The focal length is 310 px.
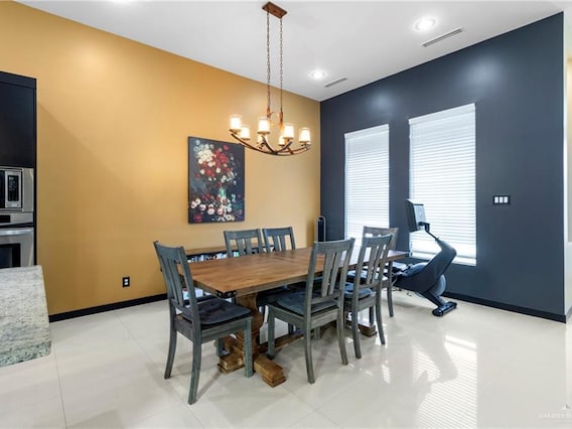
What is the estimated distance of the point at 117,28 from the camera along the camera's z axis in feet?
11.3

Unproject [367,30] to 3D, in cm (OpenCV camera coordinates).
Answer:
(93, -212, 360)

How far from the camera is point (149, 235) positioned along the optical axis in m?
3.86

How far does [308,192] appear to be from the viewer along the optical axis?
5.85 m

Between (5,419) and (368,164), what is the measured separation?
5035 mm

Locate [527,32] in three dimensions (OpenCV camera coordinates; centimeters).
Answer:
(270, -204, 357)

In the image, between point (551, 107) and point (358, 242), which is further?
point (358, 242)

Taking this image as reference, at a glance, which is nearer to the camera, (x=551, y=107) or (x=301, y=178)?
(x=551, y=107)

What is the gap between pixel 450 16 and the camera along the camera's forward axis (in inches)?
133

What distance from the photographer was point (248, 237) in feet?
11.0

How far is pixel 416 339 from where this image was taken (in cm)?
293

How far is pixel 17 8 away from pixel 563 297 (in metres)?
6.29

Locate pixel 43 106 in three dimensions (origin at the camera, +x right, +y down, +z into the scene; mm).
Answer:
(-2523, -1127, 3130)

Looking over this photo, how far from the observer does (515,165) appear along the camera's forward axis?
12.0ft

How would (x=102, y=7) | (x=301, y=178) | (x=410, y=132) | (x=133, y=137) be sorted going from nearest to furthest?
(x=102, y=7) < (x=133, y=137) < (x=410, y=132) < (x=301, y=178)

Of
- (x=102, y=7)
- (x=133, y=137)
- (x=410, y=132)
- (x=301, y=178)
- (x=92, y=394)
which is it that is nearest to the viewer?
(x=92, y=394)

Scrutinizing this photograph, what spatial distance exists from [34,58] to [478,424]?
4.79 meters

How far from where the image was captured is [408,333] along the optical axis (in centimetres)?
307

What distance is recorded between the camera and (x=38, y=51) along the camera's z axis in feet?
10.1

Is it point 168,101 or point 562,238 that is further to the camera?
point 168,101

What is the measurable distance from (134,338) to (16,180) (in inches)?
70.2

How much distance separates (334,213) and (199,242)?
2626mm

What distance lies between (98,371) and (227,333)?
3.69 ft
